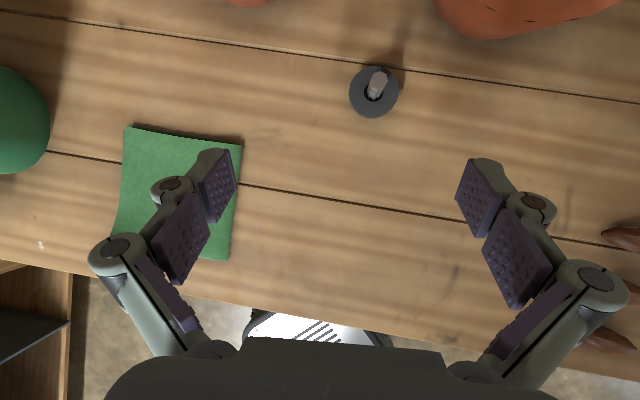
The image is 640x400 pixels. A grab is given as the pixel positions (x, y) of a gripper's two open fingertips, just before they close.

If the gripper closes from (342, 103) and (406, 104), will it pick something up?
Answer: Yes

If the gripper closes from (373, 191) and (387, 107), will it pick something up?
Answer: No

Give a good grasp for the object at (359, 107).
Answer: [[337, 95], [416, 92]]

